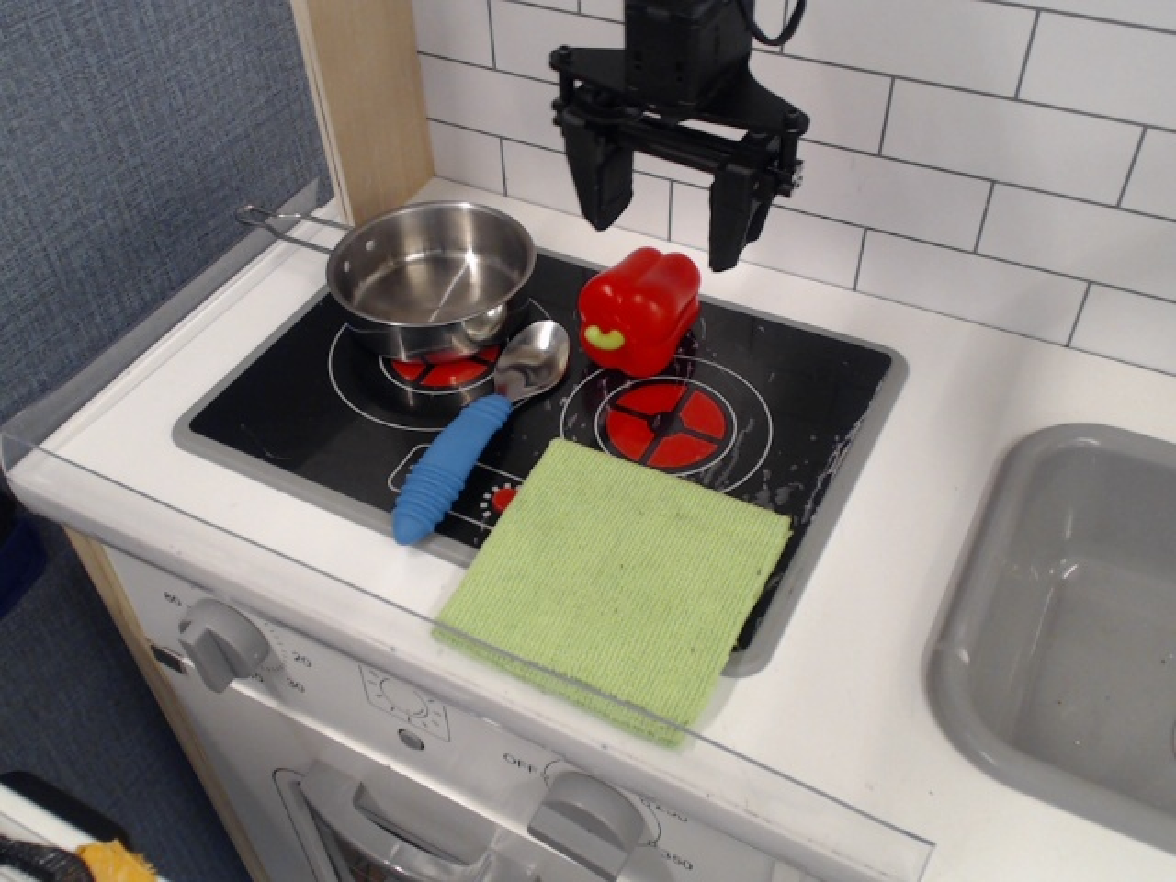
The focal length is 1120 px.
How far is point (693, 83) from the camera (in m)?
0.380
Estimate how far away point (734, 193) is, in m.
0.397
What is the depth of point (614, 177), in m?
0.446
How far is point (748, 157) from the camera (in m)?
0.393
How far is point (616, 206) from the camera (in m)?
0.458
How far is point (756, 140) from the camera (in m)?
0.394
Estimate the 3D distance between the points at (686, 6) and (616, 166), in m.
0.096
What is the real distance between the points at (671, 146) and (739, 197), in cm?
3.5
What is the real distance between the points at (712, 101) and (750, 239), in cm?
6.5
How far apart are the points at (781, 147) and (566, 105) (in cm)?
8.6
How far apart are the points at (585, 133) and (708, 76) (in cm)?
5.3
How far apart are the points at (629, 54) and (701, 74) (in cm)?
2.6
